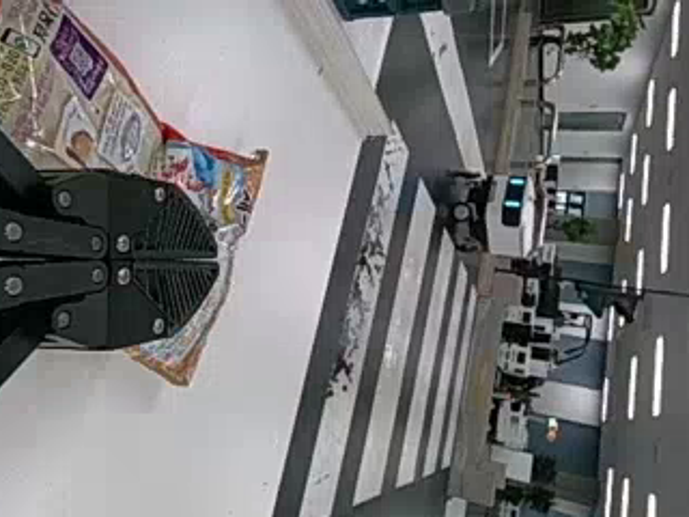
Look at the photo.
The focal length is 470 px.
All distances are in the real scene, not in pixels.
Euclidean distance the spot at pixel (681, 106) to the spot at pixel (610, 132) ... 558cm.
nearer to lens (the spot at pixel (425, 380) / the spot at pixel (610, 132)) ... The spot at pixel (425, 380).
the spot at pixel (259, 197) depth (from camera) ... 45cm.
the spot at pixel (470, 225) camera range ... 452cm.
